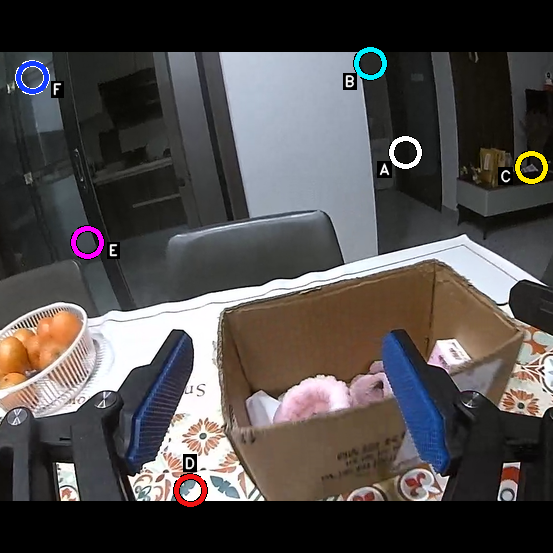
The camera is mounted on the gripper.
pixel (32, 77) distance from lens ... 105 cm.
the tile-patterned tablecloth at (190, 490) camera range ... 29 cm.
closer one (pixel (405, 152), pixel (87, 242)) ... Pixel (87, 242).
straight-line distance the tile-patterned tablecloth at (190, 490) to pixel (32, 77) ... 178 cm.
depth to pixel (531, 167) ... 194 cm.
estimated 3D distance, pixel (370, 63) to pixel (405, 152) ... 107 cm.
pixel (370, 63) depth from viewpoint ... 291 cm.
